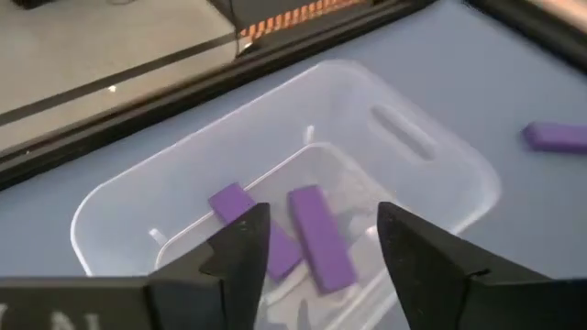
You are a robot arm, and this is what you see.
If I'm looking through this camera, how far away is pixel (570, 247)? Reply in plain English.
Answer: Pixel (570, 247) sits 0.234 meters from the camera.
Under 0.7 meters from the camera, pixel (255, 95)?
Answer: Yes
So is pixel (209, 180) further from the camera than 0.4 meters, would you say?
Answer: No
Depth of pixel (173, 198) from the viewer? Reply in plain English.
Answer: Measured from the camera, pixel (173, 198) is 0.194 meters away.
